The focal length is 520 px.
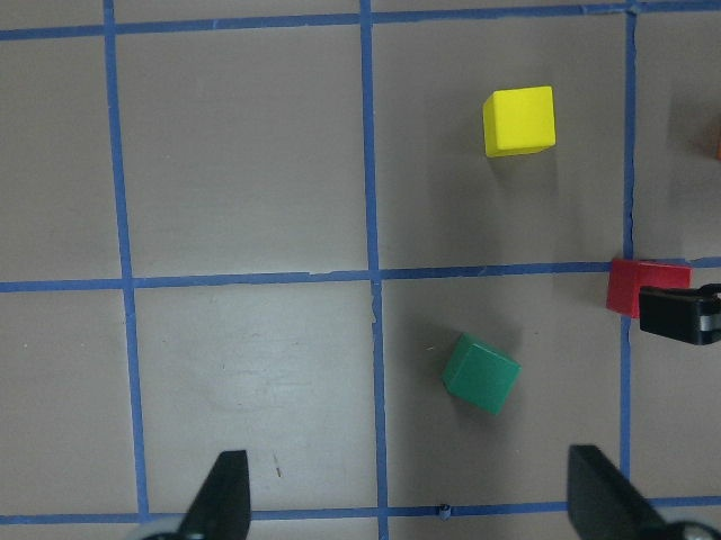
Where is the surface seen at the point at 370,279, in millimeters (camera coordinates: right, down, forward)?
(6, 7, 501)

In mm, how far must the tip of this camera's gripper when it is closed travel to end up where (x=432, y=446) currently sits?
376

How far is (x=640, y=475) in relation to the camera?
0.514m

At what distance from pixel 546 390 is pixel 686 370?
0.136 m

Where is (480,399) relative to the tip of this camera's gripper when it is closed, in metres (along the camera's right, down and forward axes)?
(0.090, 0.055, 0.297)

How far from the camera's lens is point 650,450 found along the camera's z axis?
20.17 inches

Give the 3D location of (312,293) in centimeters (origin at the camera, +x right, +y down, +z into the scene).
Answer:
(-4.9, 2.0, 50.3)

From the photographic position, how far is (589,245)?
19.52 inches

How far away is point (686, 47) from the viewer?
47.9 centimetres

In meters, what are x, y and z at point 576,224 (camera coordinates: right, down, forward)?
(0.201, -0.045, 0.494)

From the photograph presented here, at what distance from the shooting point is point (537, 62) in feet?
1.581

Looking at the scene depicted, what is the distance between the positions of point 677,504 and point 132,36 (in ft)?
2.277

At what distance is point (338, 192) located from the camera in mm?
494

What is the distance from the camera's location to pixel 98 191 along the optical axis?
497mm

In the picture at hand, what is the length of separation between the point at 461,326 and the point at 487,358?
0.184 ft

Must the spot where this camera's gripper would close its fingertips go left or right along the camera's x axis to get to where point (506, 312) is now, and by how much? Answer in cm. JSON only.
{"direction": "right", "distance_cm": 12.5}

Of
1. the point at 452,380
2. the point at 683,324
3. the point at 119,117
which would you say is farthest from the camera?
the point at 119,117

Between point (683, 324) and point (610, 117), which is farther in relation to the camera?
point (610, 117)

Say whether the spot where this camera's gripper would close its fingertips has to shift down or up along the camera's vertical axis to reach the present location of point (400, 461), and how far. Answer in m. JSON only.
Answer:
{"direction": "down", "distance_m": 0.130}

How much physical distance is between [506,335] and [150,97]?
1.331ft

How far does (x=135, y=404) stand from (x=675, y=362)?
0.528m

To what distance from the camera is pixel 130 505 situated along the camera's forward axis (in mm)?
523

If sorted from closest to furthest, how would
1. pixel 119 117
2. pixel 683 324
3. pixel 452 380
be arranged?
pixel 683 324, pixel 452 380, pixel 119 117

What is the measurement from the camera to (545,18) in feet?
1.570

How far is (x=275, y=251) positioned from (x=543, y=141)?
260 millimetres

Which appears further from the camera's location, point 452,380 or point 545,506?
point 545,506
